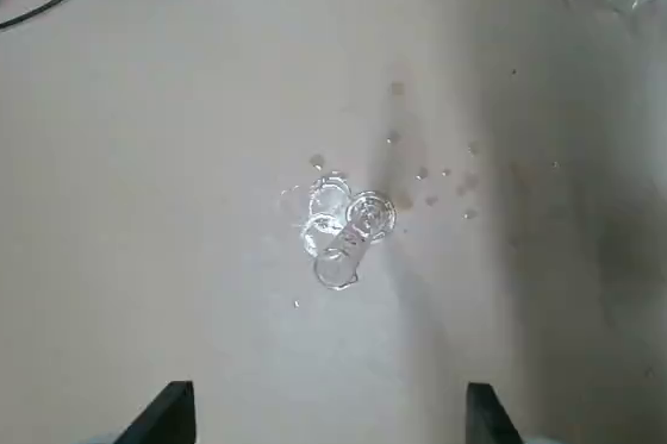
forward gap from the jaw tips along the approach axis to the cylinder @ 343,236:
41.9 centimeters.
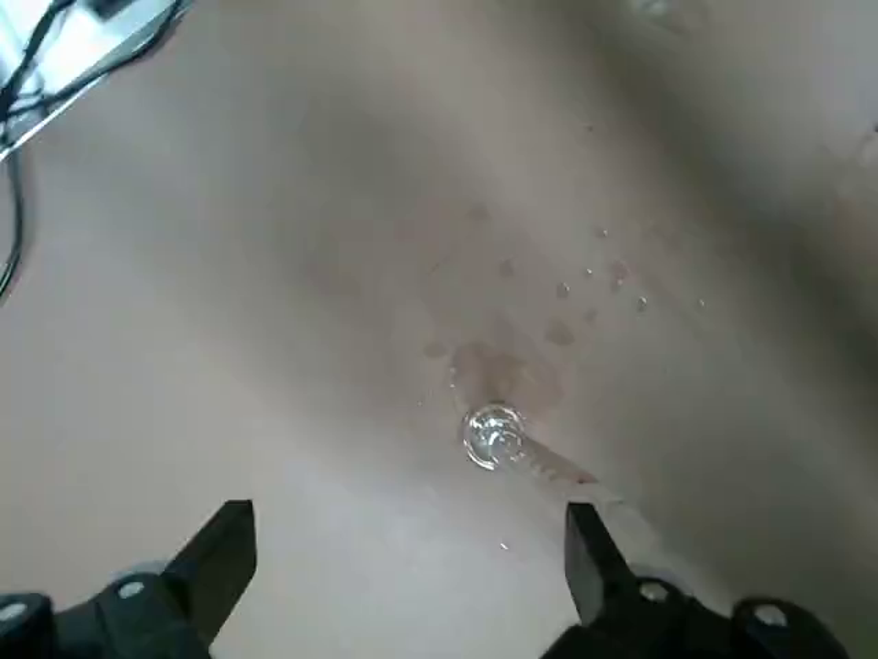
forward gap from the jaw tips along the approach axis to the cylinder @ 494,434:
29.9 centimeters.
